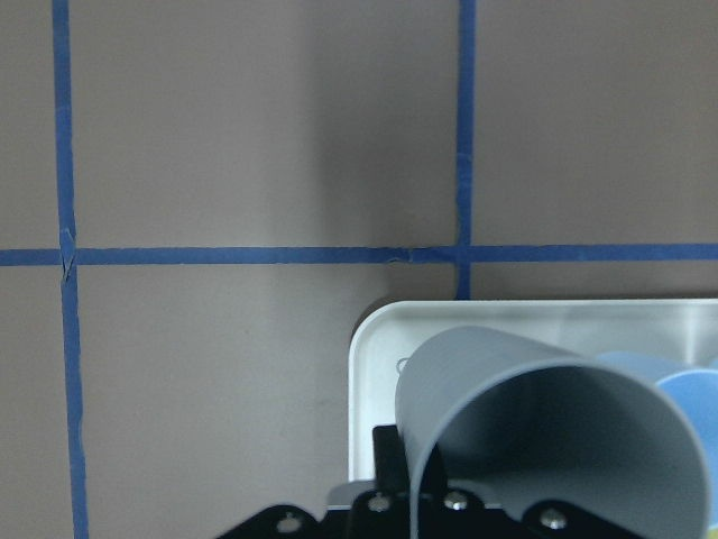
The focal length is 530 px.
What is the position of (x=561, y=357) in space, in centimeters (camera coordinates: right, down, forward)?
(6.2, 2.8, 16.7)

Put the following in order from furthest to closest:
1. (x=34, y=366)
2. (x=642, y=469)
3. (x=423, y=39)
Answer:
(x=34, y=366) → (x=423, y=39) → (x=642, y=469)

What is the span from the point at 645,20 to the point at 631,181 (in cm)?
8.8

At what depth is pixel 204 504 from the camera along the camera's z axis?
1.055 ft

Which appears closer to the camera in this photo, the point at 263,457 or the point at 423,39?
the point at 423,39

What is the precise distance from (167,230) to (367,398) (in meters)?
0.15

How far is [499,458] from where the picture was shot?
0.748ft

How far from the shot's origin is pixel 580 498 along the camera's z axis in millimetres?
176

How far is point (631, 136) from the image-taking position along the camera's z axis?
0.30 m

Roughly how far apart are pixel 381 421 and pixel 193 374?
0.378ft

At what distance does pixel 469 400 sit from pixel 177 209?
0.22m

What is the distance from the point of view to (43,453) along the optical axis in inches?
12.53

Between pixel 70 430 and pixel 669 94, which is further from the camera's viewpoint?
pixel 70 430

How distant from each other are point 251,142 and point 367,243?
0.09 m

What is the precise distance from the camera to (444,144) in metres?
0.30

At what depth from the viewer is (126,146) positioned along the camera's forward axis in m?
0.30

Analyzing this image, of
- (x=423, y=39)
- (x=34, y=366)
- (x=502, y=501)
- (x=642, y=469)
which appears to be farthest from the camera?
(x=34, y=366)

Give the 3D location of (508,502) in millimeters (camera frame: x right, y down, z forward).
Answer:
(51, 85, 191)

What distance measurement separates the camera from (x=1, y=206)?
30.2 cm

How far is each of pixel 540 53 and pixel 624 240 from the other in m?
0.12

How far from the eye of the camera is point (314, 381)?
0.31m

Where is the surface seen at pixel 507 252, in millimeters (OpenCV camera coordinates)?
(81, -9, 305)

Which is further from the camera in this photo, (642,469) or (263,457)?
(263,457)
